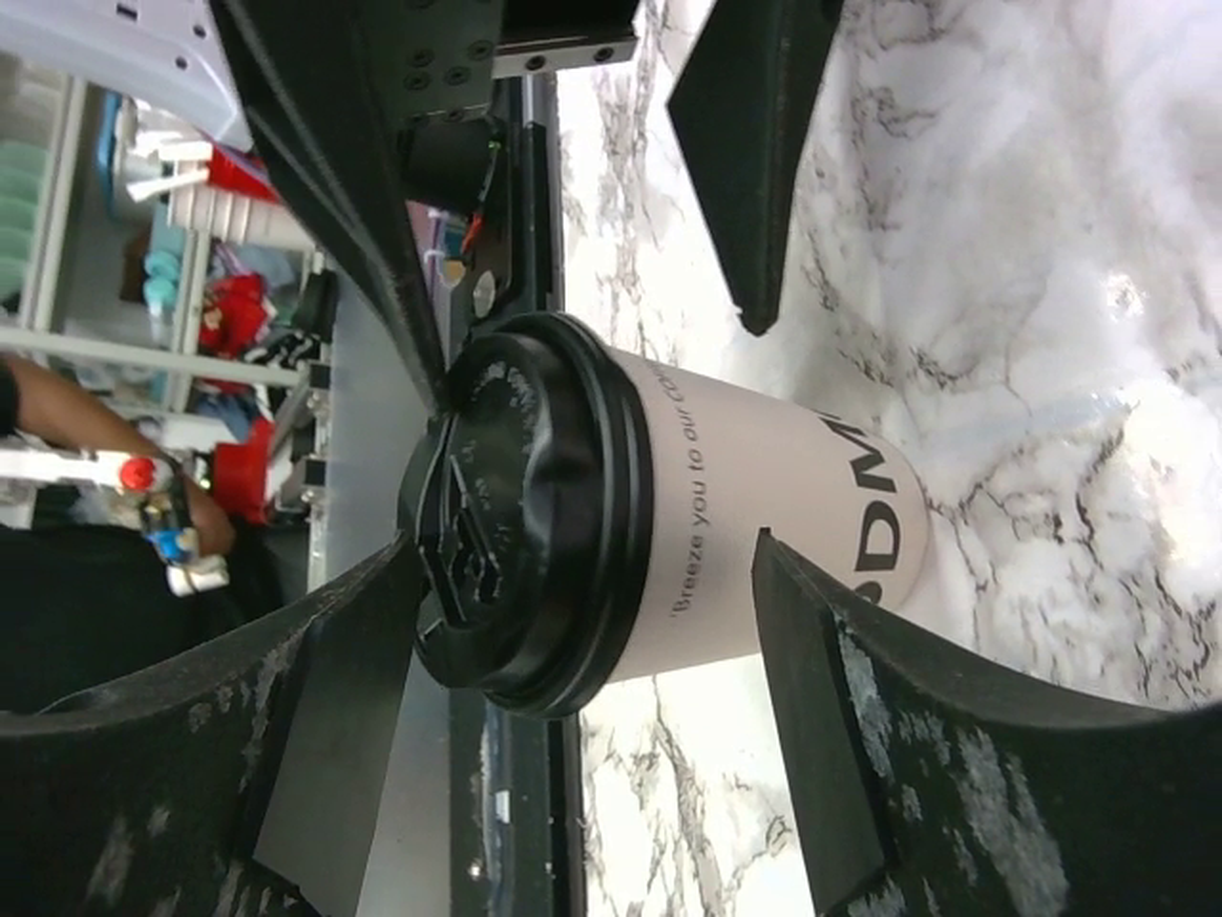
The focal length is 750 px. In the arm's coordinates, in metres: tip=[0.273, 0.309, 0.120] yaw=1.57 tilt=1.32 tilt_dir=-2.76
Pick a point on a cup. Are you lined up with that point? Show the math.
Cup: at (592, 491)
Where the gripper would land if it went straight down: (585, 561)
Gap right in the image ≈ 0.014 m
Gap up in the image ≈ 0.011 m
Image right, in the arm's axes = (cos(yaw), sin(yaw)) = (cos(1.57), sin(1.57)) = (0.001, 1.000)
Image up, in the arm's axes = (-sin(yaw), cos(yaw)) = (-1.000, 0.001)
Move = gap right × image right + gap up × image up = 0.014 × (0.001, 1.000) + 0.011 × (-1.000, 0.001) = (-0.011, 0.014) m
New position = tip + move = (0.273, 0.309) + (-0.011, 0.014) = (0.262, 0.323) m
Distance to move = √((-0.011)² + 0.014²) = 0.018 m
Lined up (within 0.02 m)? 0.018 < 0.02, so yes
